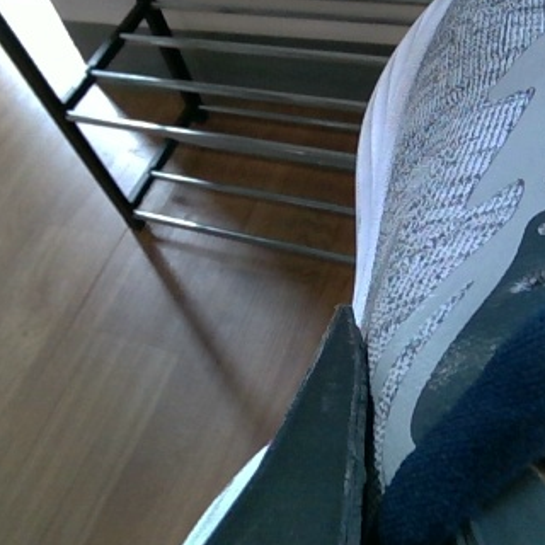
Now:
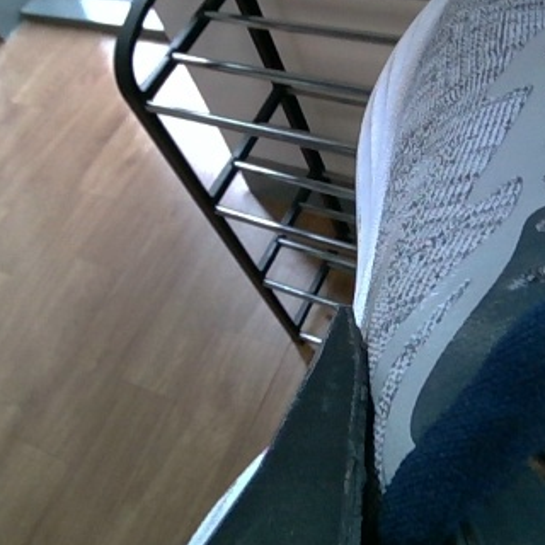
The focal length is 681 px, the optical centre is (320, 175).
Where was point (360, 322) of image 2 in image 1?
on the gripper
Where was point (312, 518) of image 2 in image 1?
on the gripper
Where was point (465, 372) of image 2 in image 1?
on the gripper
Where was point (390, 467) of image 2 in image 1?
on the gripper
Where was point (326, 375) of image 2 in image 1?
on the gripper
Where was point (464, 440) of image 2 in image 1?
on the gripper
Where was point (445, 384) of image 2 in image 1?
on the gripper
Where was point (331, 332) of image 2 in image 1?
on the gripper
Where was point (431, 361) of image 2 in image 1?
on the gripper
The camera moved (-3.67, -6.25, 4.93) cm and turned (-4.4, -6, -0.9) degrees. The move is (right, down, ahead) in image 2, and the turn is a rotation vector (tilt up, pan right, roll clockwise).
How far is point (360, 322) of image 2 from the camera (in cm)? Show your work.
In image 1: it moves with the camera, so can't triangulate
Estimated depth ≈ 9.4 cm
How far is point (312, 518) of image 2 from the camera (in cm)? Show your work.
In image 1: it moves with the camera, so can't triangulate
Estimated depth ≈ 6.0 cm
